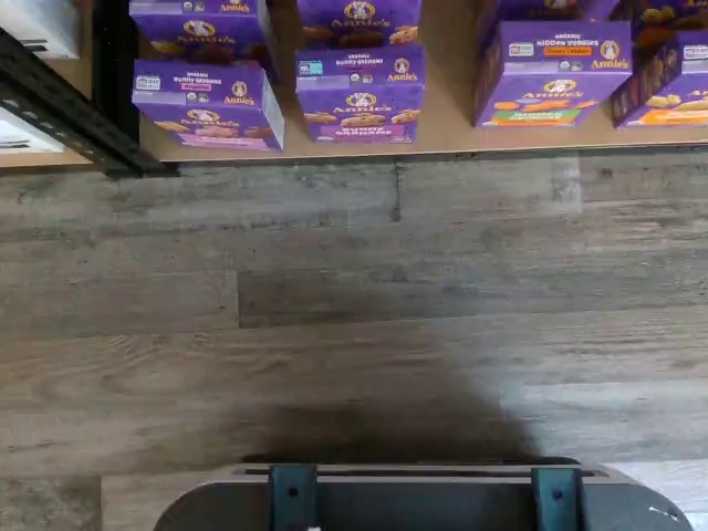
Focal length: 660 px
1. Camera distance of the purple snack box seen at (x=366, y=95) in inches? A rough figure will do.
29 inches
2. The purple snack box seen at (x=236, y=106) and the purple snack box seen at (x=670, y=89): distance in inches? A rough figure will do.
19 inches
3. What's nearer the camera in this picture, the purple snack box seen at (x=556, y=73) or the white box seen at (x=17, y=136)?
the purple snack box
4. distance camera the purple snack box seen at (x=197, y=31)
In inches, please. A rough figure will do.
30 inches
